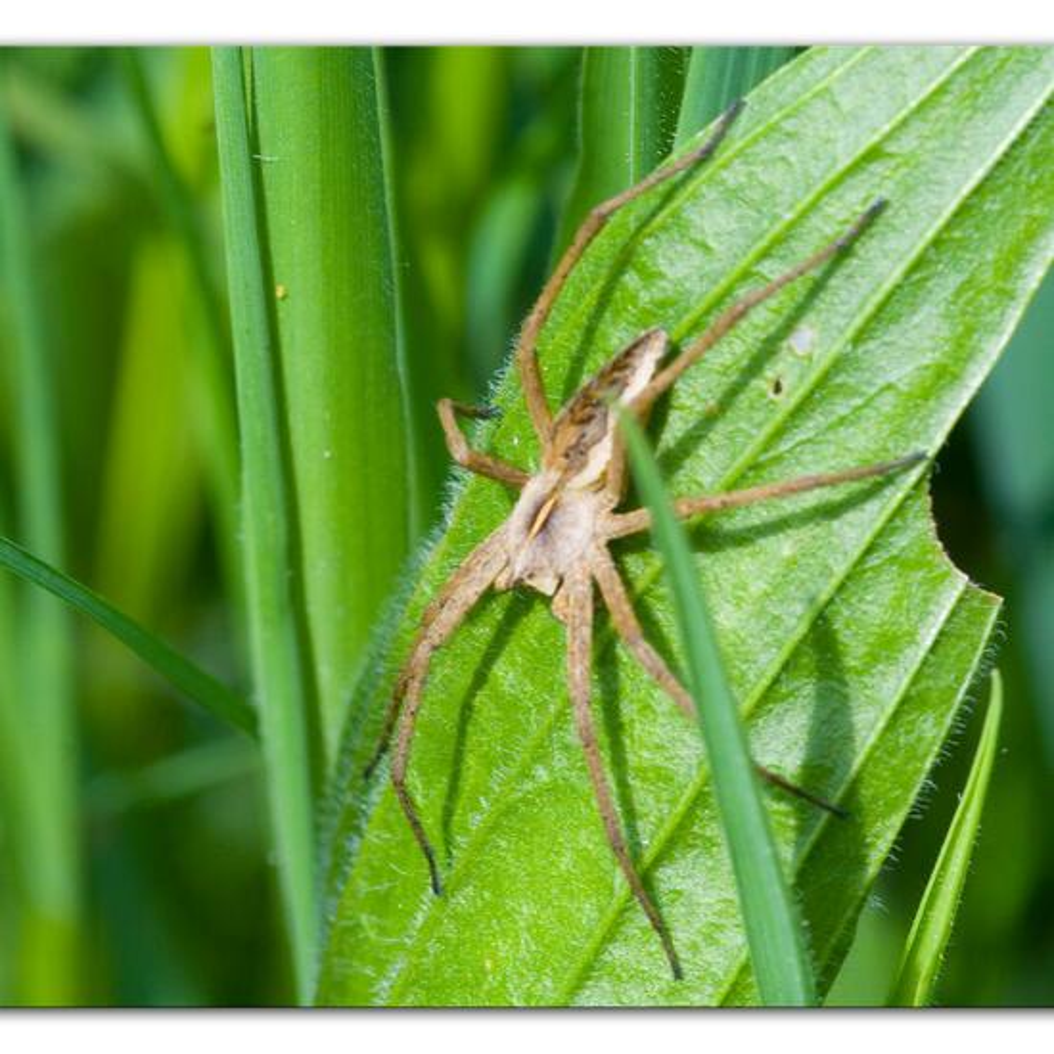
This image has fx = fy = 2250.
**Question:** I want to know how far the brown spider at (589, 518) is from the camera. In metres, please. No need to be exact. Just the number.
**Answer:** 0.10

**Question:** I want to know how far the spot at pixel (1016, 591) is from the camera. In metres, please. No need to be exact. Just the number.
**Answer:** 0.11

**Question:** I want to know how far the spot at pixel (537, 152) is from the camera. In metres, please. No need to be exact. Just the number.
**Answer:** 0.12

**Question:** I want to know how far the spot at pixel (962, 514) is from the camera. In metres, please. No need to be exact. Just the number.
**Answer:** 0.12

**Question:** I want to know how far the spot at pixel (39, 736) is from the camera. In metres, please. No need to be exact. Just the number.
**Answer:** 0.12

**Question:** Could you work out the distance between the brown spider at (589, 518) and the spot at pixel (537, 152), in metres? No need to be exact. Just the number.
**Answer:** 0.03

